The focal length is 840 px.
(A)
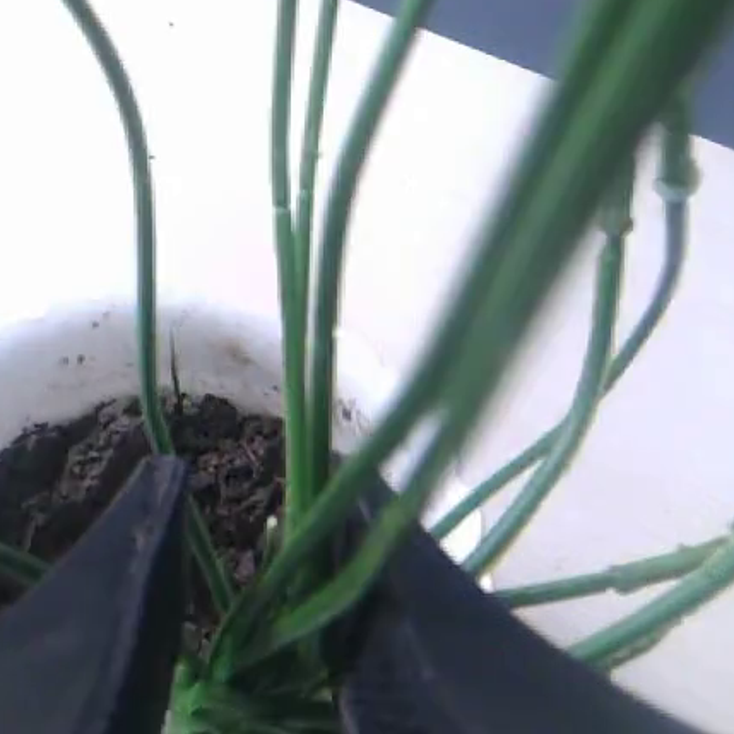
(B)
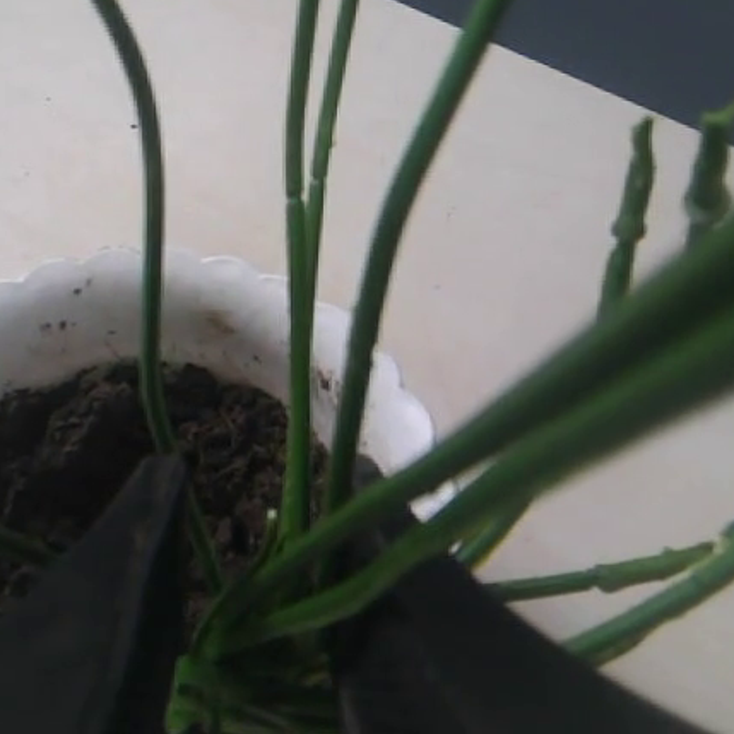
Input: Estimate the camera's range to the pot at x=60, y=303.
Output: About 7.7 in.
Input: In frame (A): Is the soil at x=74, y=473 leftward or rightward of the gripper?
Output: Left, that's it.
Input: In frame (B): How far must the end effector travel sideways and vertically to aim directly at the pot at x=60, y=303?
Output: Move 1.8 in left and 0.0 in up to align with the pot at x=60, y=303.
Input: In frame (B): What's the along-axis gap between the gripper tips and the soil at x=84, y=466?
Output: Something like 2.7 in.
